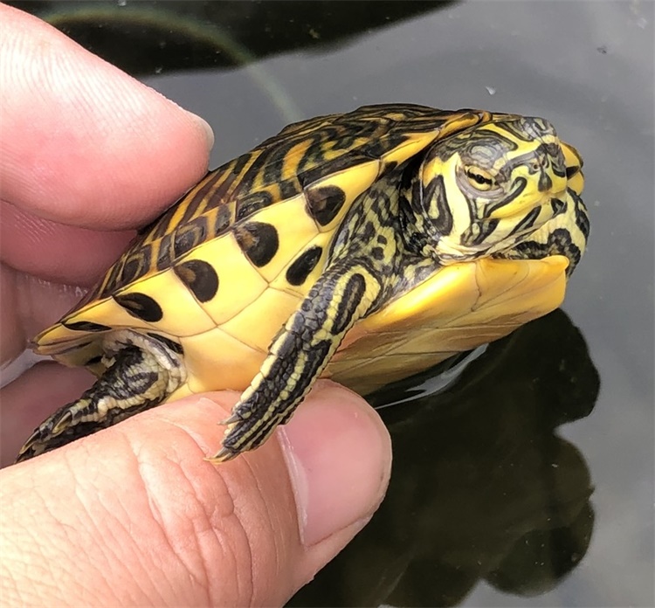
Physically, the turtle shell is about 52 mm in length.
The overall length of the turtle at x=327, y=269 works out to 61 mm.
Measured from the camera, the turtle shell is 108 mm away.
